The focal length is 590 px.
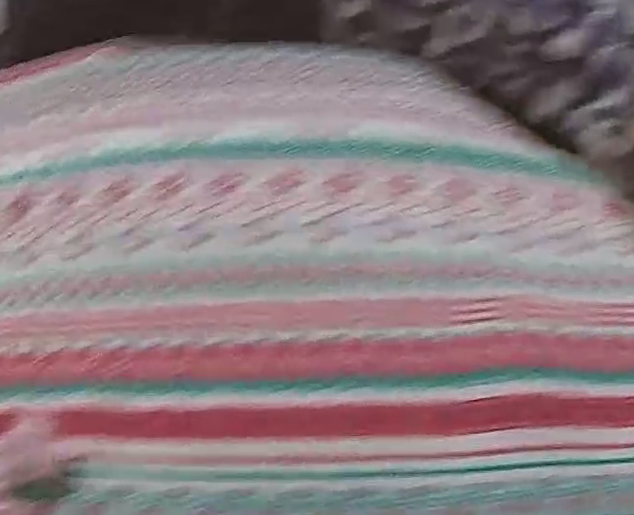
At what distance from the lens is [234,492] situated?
193mm

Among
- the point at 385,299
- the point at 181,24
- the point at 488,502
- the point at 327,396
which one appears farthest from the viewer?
the point at 181,24

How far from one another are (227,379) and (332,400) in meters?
0.042

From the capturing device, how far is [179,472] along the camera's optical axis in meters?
0.198

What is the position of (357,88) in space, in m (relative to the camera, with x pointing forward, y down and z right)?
(0.357, -0.107, 0.025)

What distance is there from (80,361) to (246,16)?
0.296 m

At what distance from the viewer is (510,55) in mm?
408

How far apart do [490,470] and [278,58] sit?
0.303m

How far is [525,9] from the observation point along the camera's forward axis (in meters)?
0.385

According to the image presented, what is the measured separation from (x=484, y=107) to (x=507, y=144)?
54mm

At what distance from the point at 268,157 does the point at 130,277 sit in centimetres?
9.6

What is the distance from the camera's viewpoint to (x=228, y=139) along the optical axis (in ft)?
1.037

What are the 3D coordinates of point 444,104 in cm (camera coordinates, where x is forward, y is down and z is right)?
(35.0, -9.7, 7.7)

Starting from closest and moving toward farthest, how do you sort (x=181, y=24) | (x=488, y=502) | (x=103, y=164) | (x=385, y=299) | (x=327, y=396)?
1. (x=488, y=502)
2. (x=327, y=396)
3. (x=385, y=299)
4. (x=103, y=164)
5. (x=181, y=24)

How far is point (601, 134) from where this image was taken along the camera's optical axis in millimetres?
387

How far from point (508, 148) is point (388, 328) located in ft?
0.490

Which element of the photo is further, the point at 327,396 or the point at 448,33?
the point at 448,33

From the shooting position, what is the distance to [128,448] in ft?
0.674

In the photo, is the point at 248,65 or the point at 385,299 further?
the point at 248,65

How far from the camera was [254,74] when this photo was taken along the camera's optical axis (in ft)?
1.218

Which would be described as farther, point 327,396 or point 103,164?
point 103,164

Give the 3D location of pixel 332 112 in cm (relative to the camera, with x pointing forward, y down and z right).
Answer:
(33.4, -8.5, 0.9)

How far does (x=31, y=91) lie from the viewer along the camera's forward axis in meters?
0.391
